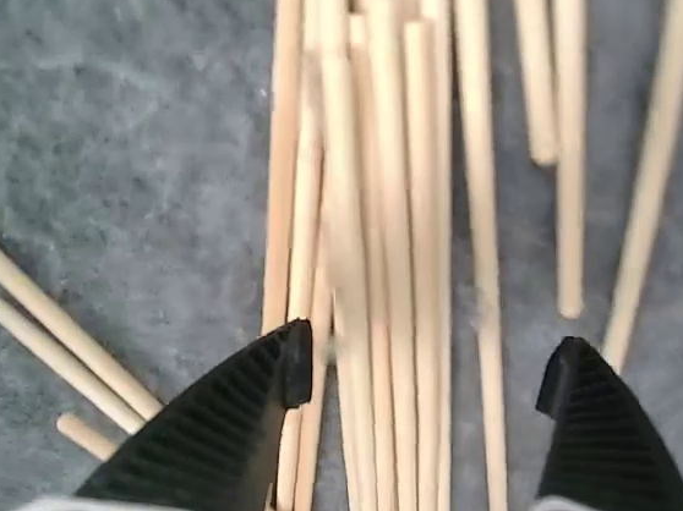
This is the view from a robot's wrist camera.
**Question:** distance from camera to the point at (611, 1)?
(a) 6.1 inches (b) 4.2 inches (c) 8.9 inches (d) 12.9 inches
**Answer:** (b) 4.2 inches

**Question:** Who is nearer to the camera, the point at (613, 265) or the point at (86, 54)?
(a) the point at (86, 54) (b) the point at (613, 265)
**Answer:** (a) the point at (86, 54)

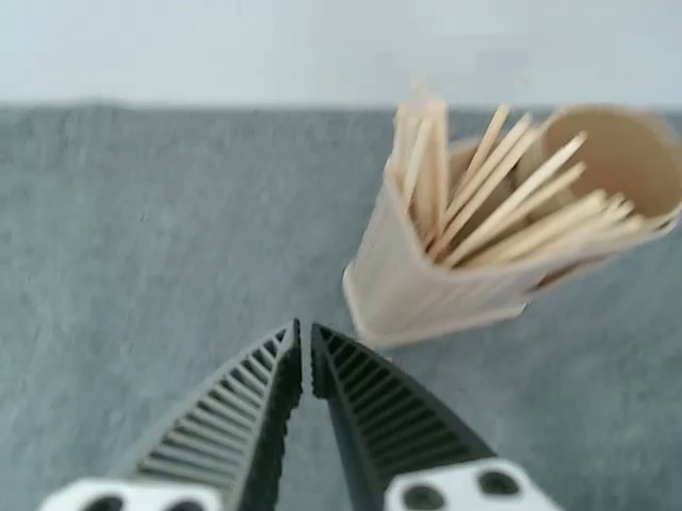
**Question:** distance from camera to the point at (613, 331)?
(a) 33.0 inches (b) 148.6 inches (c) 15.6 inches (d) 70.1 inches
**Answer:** (c) 15.6 inches

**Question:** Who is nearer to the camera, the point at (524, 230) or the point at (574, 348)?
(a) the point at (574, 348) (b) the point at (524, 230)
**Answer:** (b) the point at (524, 230)

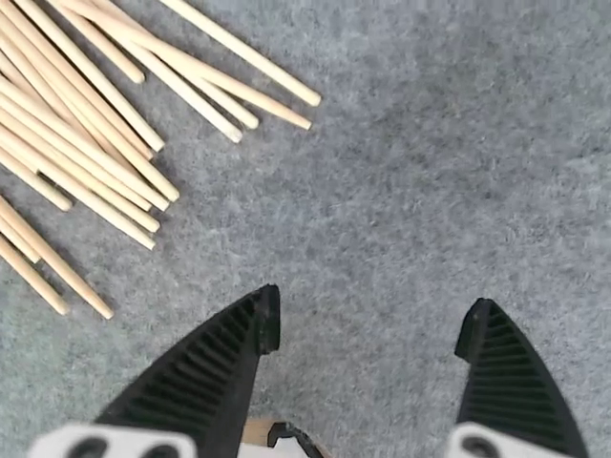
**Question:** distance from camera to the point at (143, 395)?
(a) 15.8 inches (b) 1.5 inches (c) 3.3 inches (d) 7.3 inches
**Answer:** (c) 3.3 inches

